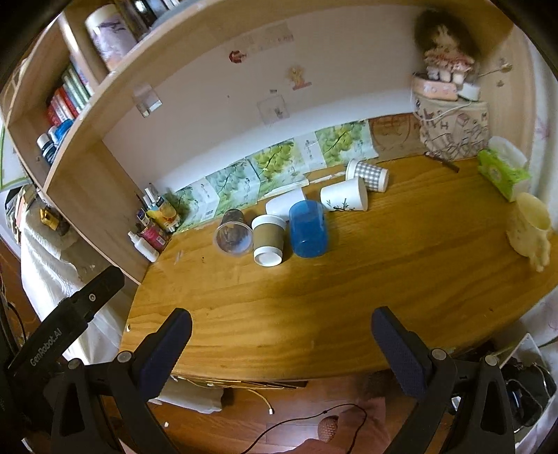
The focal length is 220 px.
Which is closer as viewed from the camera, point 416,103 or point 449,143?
point 449,143

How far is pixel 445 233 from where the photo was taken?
0.306 metres

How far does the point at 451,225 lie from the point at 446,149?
23.3 centimetres

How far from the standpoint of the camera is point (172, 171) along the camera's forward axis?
609mm

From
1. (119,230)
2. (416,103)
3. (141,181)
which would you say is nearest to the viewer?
(416,103)

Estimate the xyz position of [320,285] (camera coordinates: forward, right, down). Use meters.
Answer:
(0.353, 0.064, 0.065)

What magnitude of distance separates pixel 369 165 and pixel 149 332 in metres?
0.654

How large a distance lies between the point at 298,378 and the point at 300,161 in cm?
54.6

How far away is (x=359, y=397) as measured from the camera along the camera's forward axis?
2.380 ft

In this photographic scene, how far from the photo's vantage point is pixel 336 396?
766mm

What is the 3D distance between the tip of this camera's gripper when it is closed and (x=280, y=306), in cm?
23.7

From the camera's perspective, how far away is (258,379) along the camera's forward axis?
286 mm

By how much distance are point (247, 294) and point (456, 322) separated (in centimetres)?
36.3

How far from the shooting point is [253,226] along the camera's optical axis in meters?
0.430

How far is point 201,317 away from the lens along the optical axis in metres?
0.404

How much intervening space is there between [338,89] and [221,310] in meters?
0.583

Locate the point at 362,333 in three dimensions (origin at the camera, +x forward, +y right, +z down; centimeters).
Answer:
(27.5, 11.4, 12.4)

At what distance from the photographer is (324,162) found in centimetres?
58.8

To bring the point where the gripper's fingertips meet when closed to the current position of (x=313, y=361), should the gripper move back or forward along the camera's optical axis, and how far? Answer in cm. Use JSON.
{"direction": "forward", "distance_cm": 14.7}

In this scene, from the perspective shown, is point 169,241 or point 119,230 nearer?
point 119,230

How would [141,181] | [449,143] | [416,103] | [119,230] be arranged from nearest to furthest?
[449,143]
[416,103]
[119,230]
[141,181]

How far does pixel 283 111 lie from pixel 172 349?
22.25 inches

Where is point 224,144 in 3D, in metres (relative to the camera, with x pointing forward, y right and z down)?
(0.550, -0.164, -0.292)

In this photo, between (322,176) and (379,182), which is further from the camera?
(322,176)

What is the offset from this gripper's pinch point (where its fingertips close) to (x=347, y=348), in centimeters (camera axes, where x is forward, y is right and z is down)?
(14.0, 9.0, 10.8)

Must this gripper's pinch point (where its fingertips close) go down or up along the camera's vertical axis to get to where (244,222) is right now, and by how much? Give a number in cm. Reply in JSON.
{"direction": "up", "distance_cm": 8.8}

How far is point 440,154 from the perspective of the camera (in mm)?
409
